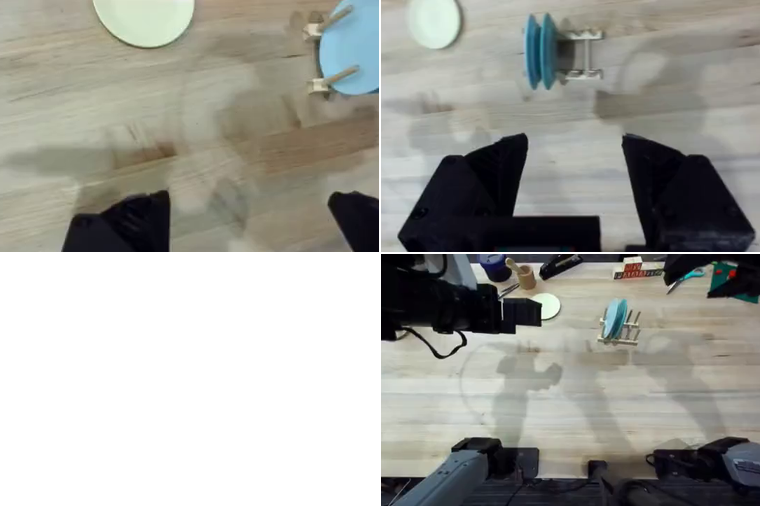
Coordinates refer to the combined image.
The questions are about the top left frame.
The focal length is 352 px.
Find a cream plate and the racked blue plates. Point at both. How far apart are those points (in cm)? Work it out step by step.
Cream plate: at (145, 17), depth ≈ 39.5 cm
Racked blue plates: at (376, 40), depth ≈ 36.9 cm
Offset in the image plane ≈ 24.7 cm
Depth offset = 39.5 − 36.9 = 2.6 cm
Distance = √(offset in the image plane² + depth offset²) = √(24.7² + 2.6²) = 24.8 cm
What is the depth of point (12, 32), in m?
0.367
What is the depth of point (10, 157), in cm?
36.3
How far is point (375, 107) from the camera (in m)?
0.465
